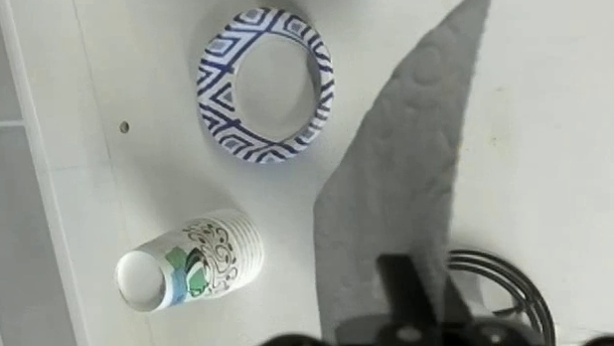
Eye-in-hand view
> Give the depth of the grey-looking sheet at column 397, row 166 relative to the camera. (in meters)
0.178
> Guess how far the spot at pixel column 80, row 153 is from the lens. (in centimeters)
81.8
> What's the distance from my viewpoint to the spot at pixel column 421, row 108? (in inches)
6.9
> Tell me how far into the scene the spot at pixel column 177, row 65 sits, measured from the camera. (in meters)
0.805
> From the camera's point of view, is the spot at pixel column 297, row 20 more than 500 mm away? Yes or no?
yes
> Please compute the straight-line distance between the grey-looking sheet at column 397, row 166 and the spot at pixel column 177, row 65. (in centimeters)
65.8
